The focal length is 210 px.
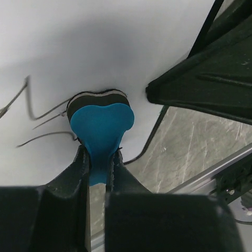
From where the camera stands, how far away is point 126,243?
31mm

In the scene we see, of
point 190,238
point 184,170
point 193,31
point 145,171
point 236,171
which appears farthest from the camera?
point 236,171

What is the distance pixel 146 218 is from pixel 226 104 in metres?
0.137

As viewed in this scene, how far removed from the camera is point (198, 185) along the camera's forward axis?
34.4 centimetres

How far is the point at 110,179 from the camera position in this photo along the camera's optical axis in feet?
0.300

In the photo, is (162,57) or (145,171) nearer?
(162,57)

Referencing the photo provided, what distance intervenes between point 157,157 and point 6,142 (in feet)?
0.671

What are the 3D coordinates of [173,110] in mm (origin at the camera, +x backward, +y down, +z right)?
(-280, -21, 64)

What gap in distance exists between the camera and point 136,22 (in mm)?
114

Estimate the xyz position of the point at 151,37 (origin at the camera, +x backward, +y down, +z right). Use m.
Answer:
(-0.124, -0.053, 0.015)

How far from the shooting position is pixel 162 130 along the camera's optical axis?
0.280 metres

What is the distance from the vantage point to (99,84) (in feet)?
0.430

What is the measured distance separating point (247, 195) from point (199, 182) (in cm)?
14.4

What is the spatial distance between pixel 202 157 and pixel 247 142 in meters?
0.104

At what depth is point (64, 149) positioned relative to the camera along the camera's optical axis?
15.5 cm

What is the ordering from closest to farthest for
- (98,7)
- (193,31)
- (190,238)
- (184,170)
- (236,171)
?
1. (190,238)
2. (98,7)
3. (193,31)
4. (184,170)
5. (236,171)

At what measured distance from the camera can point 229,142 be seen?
1.145ft

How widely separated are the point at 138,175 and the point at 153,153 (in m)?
0.038

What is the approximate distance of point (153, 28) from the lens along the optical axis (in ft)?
0.395

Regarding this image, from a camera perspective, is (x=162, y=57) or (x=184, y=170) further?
(x=184, y=170)

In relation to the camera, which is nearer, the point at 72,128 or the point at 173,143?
the point at 72,128

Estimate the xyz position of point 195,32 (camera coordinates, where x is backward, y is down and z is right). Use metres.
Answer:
(-0.133, -0.059, 0.044)
